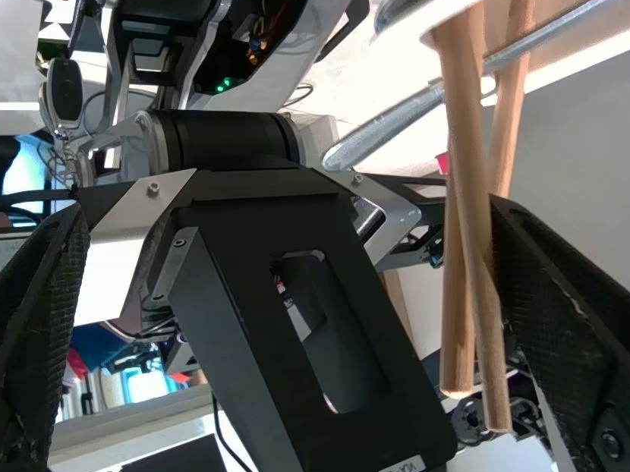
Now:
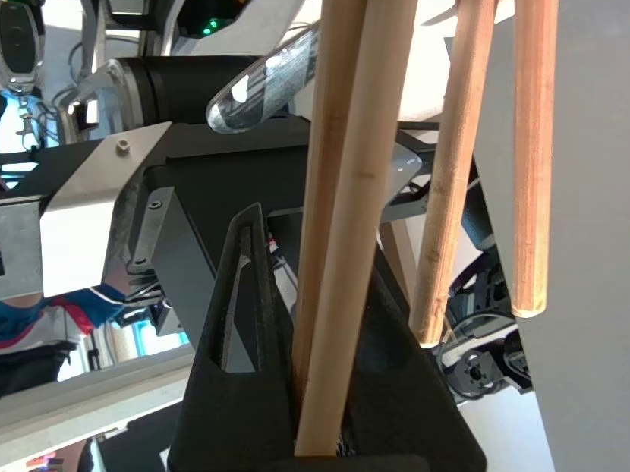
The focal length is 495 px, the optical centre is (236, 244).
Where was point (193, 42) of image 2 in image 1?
[207, 97]
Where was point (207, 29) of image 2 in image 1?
[220, 86]
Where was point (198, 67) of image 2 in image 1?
[220, 120]
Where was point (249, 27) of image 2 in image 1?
[259, 86]
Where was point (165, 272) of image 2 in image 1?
[182, 307]
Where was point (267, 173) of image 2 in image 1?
[282, 217]
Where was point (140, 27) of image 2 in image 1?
[159, 83]
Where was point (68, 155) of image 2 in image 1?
[105, 195]
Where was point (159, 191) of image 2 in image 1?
[184, 230]
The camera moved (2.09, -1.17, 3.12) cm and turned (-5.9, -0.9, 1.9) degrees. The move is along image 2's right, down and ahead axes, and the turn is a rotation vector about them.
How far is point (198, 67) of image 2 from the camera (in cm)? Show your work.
In image 1: (220, 120)
Lens distortion: small
With the camera's turn undone = (220, 120) rotated by (5.9, 0.9, -1.9) degrees = (222, 65)
Disparity in x = 222 - 198 = 24 px
Pixels from centre = 222 - 236 = -14 px
Depth = (focal length * move right - pixels from centre * move ahead) / disparity = (495 * 2.09 - (-14) * 3.12) / 24 = (1034.55 - (-43.68)) / 24 = 1078.23 / 24 = 44.9 cm
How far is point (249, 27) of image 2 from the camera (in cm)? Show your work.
In image 1: (259, 86)
Lens distortion: small
With the camera's turn undone = (259, 86) rotated by (5.9, 0.9, -1.9) degrees = (262, 27)
Disparity in x = 262 - 249 = 13 px
Pixels from centre = 262 - 236 = 26 px
Depth = (focal length * move right - pixels from centre * move ahead) / disparity = (495 * 2.09 - 26 * 3.12) / 13 = (1034.55 - 81.12) / 13 = 953.43 / 13 = 73.3 cm
